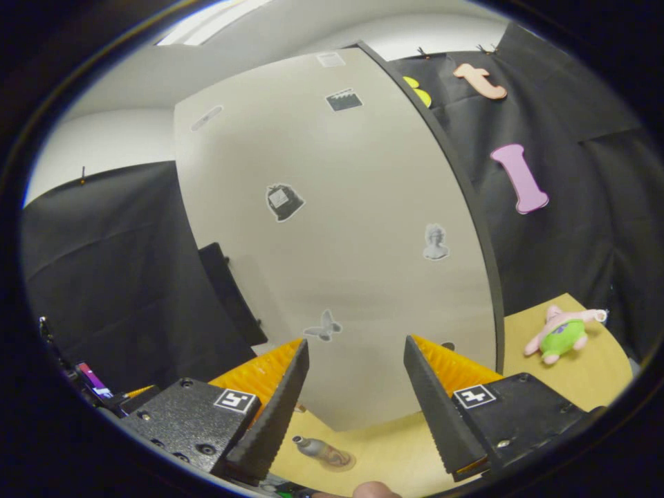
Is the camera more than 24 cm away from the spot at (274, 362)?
no
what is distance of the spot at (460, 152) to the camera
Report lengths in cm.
around 53.0 cm
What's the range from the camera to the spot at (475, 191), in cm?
around 53.3 cm
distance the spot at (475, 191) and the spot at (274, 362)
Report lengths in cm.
around 67.5 cm
